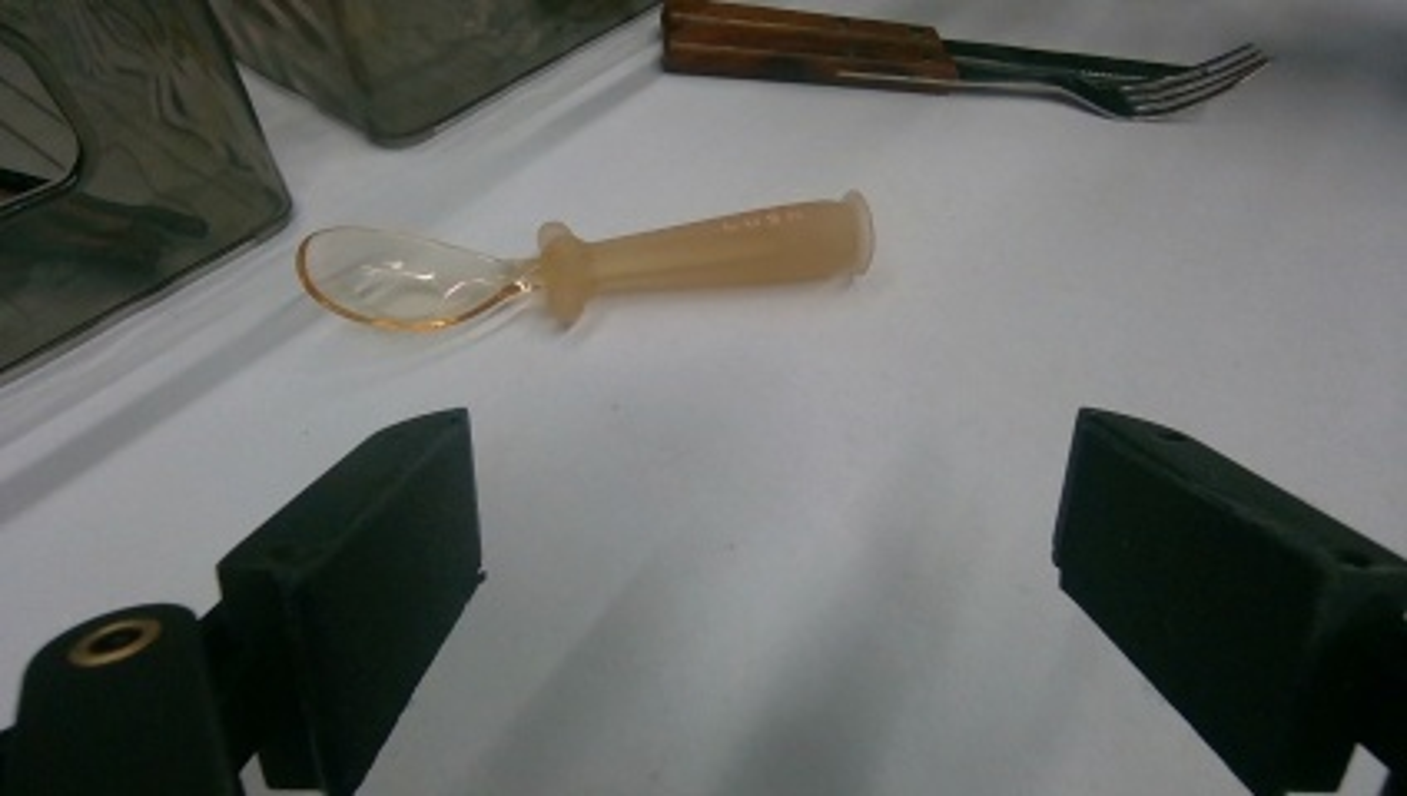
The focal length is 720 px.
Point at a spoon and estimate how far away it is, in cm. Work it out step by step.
Position in the image: (406, 283)
Edge pixels: (304, 285), (870, 248)
Size in the image = √((870 − 304)² + (285 − 248)²) = 567 px
Physical size ≈ 13.8 cm
Depth = focal length × physical size ÷ size in the image = 720 × 13.8 ÷ 567 = 17.5 cm
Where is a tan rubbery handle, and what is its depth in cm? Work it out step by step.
Position in the image: (804, 240)
Edge pixels: (543, 275), (869, 242)
Size in the image = √((869 − 543)² + (275 − 242)²) = 328 px
Physical size ≈ 8.2 cm
Depth = focal length × physical size ÷ size in the image = 720 × 8.2 ÷ 328 = 18.0 cm
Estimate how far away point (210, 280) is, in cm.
16.9
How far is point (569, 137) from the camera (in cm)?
21.4
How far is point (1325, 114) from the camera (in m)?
0.264
